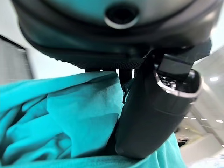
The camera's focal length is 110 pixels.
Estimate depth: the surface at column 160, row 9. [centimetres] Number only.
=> 4.3
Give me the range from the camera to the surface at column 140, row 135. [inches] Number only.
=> 2.9
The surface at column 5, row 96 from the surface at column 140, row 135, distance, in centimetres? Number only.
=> 10.8
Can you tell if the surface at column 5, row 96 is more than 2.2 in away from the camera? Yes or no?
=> yes
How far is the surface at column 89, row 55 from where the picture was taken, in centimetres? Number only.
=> 6.6
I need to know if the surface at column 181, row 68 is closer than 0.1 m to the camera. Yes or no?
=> yes
